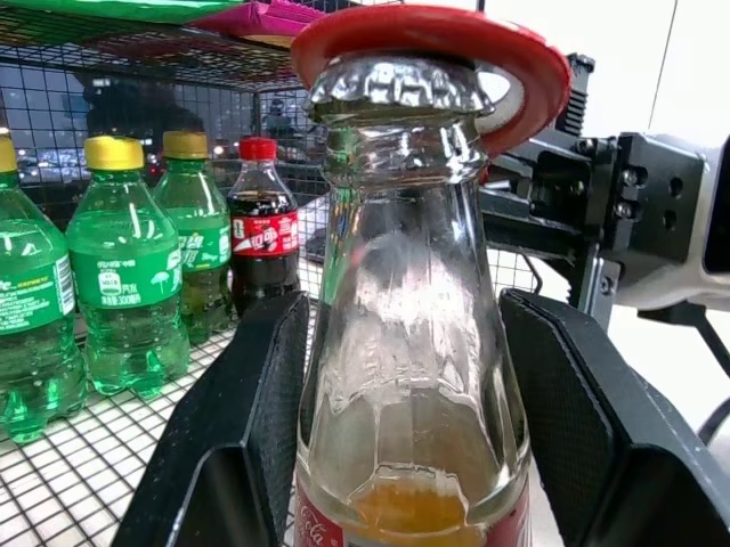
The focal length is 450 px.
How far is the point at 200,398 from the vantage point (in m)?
0.066

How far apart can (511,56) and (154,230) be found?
10.45 inches

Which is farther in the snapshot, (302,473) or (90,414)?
(90,414)

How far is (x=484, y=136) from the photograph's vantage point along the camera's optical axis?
88 mm

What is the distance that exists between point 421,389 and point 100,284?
0.249 metres

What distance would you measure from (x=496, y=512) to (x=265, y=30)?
0.207 m

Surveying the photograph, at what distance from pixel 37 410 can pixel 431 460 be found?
10.78 inches

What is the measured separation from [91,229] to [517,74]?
267 millimetres

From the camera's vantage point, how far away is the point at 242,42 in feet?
0.741

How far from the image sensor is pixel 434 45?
66mm

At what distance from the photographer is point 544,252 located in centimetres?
15.0

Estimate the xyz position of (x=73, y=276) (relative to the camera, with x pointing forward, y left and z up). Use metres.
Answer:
(0.268, 0.178, -0.001)

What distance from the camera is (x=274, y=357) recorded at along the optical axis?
0.077m

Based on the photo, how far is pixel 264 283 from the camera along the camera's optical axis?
40.3 cm

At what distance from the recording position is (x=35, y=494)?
0.220m

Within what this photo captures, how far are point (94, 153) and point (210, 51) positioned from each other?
0.296 feet

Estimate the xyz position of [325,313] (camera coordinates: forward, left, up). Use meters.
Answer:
(0.086, 0.008, -0.007)

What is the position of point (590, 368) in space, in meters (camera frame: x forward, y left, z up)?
(0.067, -0.033, -0.014)

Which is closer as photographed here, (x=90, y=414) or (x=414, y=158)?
(x=414, y=158)

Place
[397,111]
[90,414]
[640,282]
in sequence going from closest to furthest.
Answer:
[397,111] → [640,282] → [90,414]

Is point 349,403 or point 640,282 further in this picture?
point 640,282

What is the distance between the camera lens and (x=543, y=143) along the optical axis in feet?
0.461

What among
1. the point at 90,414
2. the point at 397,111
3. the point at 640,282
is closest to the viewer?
the point at 397,111
